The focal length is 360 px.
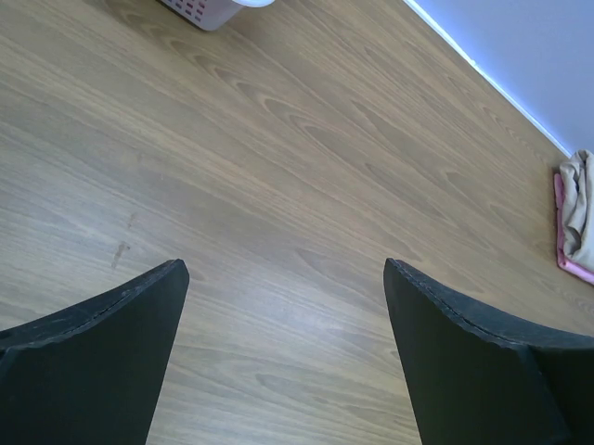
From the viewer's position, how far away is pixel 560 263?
651mm

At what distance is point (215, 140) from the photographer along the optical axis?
37.6 cm

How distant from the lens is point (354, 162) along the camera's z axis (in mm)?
461

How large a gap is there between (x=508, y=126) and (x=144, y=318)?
2.346ft

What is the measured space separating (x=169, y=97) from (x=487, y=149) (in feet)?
1.673

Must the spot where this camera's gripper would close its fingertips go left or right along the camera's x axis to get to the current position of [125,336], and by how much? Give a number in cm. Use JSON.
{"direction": "left", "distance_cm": 4.2}

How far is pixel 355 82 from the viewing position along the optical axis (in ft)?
1.594

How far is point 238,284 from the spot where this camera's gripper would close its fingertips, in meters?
0.223

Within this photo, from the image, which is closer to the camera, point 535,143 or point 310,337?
point 310,337

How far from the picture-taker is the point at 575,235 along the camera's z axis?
63.5 cm

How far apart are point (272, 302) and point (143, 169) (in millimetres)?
181

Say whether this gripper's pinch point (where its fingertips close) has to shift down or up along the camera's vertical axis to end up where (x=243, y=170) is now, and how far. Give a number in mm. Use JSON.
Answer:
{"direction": "up", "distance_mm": 77}

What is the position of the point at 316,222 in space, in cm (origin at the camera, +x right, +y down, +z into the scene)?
(1.9, -0.7, 41.8)

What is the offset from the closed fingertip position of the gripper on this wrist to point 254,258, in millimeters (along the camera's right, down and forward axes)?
(-40, 15, 225)

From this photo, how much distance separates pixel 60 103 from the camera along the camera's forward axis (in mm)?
312

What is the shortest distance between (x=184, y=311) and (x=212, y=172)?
0.139m

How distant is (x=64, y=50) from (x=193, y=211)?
0.181m

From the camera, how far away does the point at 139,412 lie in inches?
4.24

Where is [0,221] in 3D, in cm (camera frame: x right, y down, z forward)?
(-23.3, -0.5, 27.9)

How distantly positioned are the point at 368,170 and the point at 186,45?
0.256 meters

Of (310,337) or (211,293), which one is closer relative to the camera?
(211,293)

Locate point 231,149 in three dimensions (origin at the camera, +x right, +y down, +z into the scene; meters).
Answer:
(-0.072, -0.082, 0.383)

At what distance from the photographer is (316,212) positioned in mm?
421

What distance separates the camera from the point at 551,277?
0.635 m

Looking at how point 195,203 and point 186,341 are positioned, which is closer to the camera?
point 186,341

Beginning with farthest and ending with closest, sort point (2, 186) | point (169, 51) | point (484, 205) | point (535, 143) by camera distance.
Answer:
point (535, 143), point (484, 205), point (169, 51), point (2, 186)

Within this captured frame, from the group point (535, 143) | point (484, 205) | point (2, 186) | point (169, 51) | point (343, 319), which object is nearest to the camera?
point (2, 186)
